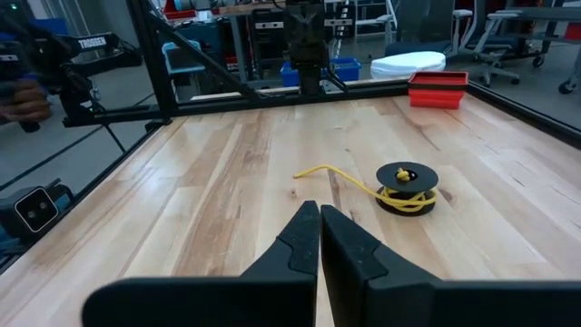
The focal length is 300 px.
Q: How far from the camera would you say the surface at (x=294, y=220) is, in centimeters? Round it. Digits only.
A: 9
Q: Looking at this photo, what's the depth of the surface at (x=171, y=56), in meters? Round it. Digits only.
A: 2.36
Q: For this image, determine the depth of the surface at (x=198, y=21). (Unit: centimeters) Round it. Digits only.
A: 232
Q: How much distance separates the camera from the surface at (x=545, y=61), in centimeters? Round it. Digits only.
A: 359
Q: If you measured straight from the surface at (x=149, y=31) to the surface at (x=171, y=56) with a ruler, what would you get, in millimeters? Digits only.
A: 1923
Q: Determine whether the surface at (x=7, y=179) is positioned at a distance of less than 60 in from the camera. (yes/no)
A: No
